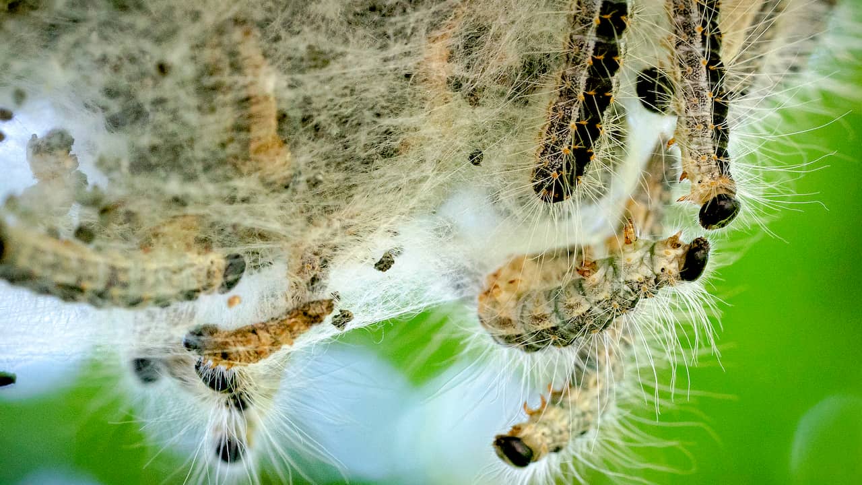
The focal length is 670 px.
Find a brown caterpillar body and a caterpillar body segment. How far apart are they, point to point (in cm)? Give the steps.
Brown caterpillar body: pixel (255, 336), depth ≈ 4.8 cm
Caterpillar body segment: pixel (582, 289), depth ≈ 4.9 cm
Difference across the image ≈ 2.4 cm
Depth difference = 4.9 - 4.8 = 0.1 cm
Total distance = √(difference across the image² + depth difference²) = √(2.4² + 0.1²) = 2.4 cm
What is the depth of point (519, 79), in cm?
4.7
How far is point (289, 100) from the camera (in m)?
0.043
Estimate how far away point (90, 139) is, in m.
0.042
